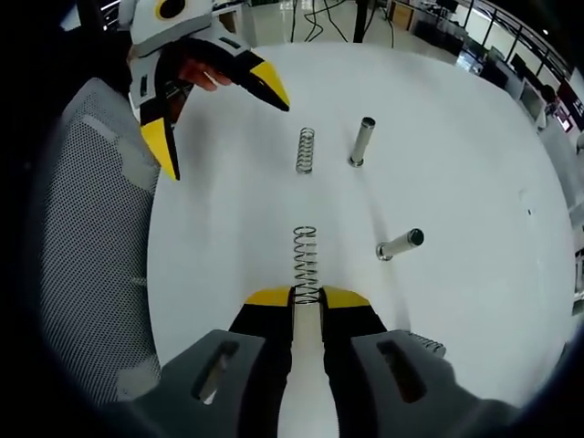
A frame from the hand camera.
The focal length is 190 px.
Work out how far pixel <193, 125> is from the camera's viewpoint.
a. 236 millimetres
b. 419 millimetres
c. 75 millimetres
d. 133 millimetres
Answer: a. 236 millimetres
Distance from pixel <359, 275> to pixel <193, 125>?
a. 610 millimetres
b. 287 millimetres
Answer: b. 287 millimetres
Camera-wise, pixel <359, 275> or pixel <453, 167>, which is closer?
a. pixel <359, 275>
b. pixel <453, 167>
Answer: a. pixel <359, 275>
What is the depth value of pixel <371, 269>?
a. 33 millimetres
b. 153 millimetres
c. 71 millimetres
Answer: b. 153 millimetres
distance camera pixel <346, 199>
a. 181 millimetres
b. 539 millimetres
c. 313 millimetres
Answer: a. 181 millimetres
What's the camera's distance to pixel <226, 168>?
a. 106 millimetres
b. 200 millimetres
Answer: b. 200 millimetres
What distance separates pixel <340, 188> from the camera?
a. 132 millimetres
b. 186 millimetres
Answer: b. 186 millimetres
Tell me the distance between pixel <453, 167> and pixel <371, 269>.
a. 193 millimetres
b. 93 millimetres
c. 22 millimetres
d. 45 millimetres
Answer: a. 193 millimetres
